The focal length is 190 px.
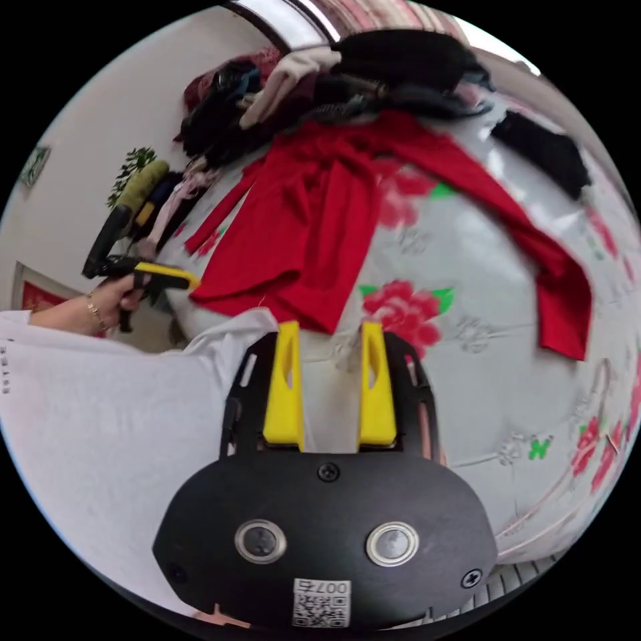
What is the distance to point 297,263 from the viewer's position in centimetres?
20.6

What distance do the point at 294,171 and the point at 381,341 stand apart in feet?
1.195

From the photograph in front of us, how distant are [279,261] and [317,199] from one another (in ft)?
0.362

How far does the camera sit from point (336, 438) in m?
0.148

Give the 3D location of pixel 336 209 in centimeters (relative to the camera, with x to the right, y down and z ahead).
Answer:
(1.9, -14.8, 20.9)

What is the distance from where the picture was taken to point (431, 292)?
0.151m

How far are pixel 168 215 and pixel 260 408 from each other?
753 millimetres

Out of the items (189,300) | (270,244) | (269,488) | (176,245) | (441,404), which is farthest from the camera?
(176,245)

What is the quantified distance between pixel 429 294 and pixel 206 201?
0.674 metres

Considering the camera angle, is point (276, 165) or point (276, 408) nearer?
point (276, 408)

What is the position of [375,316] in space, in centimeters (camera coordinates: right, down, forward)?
(5.0, -0.9, 16.6)

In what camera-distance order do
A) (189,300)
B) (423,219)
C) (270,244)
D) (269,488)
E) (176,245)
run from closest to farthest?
(269,488) < (423,219) < (270,244) < (189,300) < (176,245)

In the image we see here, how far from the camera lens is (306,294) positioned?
0.191 m

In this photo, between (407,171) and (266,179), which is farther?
(266,179)

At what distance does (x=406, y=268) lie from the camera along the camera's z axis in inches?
6.50

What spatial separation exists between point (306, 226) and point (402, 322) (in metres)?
0.171

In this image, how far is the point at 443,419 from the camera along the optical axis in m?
0.121

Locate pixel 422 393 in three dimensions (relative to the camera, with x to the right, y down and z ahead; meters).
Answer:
(0.043, 0.028, 0.070)

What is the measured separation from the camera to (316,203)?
0.229m

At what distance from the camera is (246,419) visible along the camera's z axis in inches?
2.51

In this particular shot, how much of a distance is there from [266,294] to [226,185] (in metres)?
0.503

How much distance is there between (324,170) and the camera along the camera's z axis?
0.252 metres
